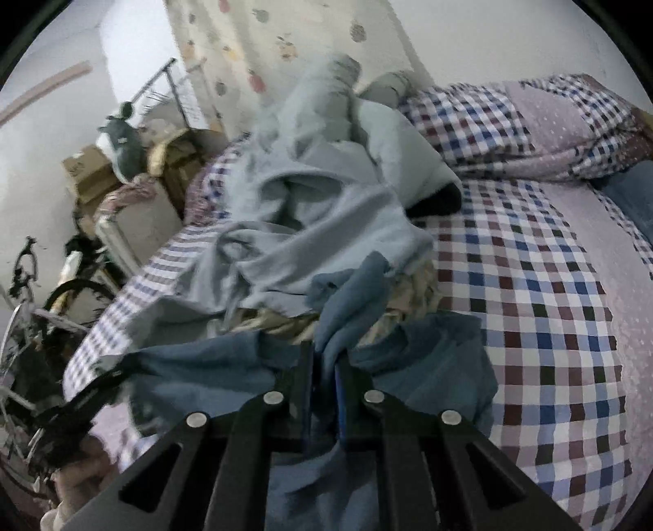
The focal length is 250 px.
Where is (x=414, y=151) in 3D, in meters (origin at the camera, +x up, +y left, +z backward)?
(0.228, -0.160, -0.371)

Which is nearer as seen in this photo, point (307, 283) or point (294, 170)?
point (307, 283)

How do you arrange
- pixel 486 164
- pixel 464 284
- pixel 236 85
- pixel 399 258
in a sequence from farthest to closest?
pixel 236 85 > pixel 486 164 > pixel 464 284 > pixel 399 258

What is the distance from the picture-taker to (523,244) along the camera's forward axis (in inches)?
13.19

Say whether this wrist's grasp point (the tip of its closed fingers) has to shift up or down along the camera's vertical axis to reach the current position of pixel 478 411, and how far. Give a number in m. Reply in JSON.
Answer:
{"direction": "down", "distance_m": 0.071}

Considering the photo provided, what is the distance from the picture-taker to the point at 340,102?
0.40 meters

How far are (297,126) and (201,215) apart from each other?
0.61m

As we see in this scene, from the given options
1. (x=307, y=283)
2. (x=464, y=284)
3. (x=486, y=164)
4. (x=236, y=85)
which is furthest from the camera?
(x=236, y=85)

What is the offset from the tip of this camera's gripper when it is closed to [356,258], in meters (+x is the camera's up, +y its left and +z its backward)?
(0.063, -0.035, -0.131)

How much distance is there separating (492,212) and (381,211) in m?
0.32

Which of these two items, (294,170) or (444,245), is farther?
(444,245)

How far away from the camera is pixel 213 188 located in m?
0.81

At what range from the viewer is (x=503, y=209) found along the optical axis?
41.0cm

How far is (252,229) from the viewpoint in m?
0.37

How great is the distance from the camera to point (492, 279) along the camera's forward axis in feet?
1.01

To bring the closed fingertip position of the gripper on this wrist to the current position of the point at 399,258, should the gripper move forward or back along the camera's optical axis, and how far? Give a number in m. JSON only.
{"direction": "forward", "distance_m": 0.109}

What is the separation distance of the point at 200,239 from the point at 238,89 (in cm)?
93.2

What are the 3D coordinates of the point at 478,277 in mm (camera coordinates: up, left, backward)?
(9, -230, -319)

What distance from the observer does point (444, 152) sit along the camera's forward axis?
525 mm

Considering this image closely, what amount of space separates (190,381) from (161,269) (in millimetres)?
617

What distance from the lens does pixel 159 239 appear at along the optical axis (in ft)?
3.71

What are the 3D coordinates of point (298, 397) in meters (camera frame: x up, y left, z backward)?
(-0.039, 0.008, -0.081)

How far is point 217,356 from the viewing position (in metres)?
0.23

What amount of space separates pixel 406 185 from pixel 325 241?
0.21 meters

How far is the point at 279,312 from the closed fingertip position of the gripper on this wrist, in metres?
0.18

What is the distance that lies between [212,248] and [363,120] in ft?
1.18

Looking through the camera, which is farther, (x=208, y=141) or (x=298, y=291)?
(x=208, y=141)
